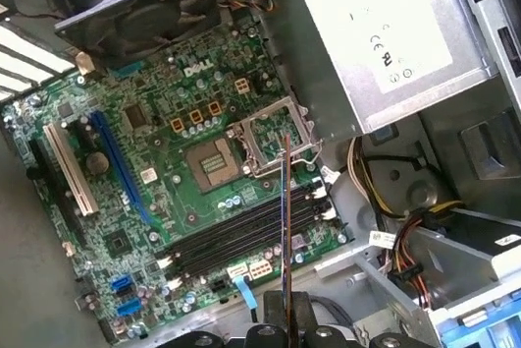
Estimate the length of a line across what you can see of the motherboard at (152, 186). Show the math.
Physical span: about 24.9 cm
Edge pixels: (55, 226), (311, 123)
Span in pixels = sqrt((311 - 55)^2 + (226 - 123)^2) = 276 px
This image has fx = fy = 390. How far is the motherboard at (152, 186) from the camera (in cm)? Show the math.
Distance from the camera = focal length * physical span / span in pixels = 390 * 24.9 / 276 = 35.2 cm
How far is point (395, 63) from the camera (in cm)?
20.9
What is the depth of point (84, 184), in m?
0.347
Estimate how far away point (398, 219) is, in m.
0.346
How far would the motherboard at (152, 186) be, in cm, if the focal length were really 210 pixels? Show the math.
Distance from the camera = focal length * physical span / span in pixels = 210 * 24.9 / 276 = 18.9 cm
